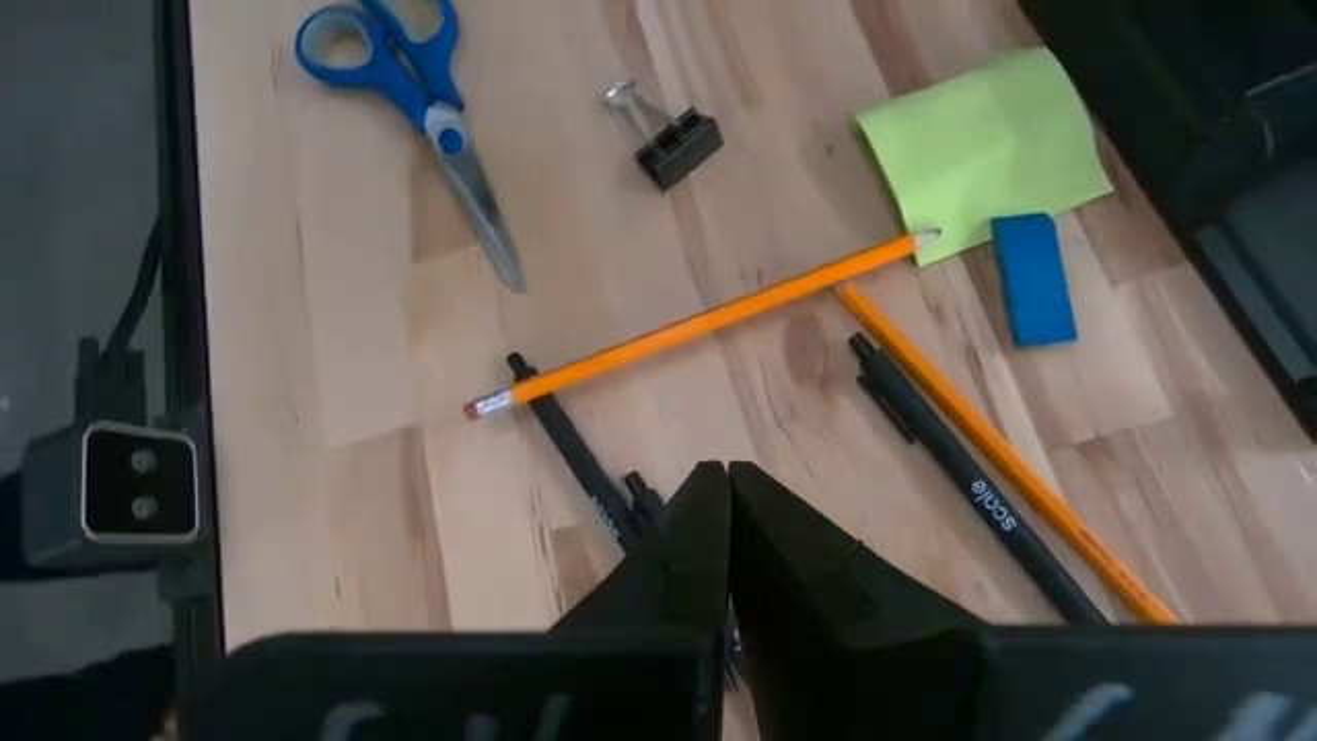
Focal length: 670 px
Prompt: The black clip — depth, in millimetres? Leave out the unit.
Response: 276

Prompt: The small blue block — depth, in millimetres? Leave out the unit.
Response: 235

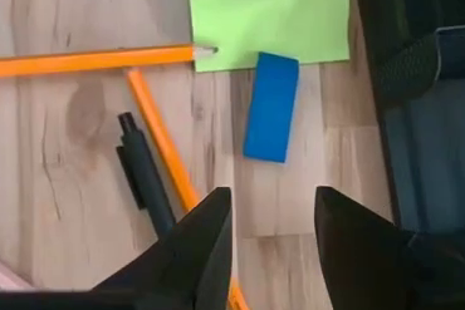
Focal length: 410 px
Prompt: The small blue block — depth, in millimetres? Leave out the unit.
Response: 187

